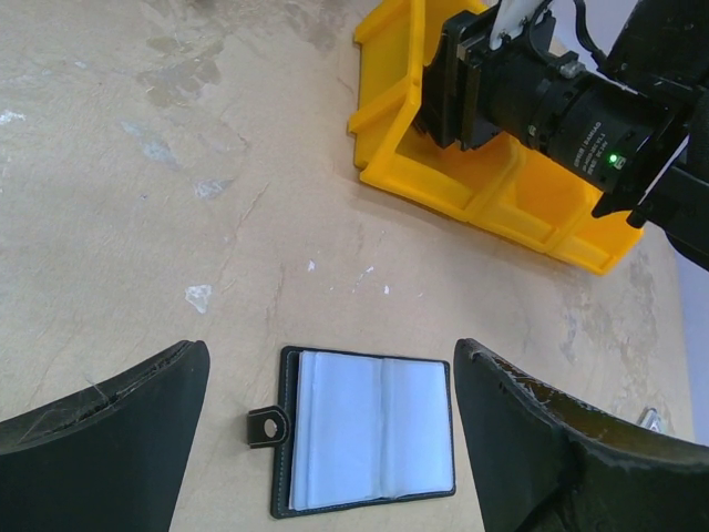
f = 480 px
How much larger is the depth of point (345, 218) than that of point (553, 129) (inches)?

The depth offset of point (345, 218) relative to point (553, 129) is 2.5 in.

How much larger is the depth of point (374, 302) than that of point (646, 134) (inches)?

The depth offset of point (374, 302) relative to point (646, 134) is 4.0 in.

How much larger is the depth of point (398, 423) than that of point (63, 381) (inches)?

The depth offset of point (398, 423) relative to point (63, 381) is 4.4 in.

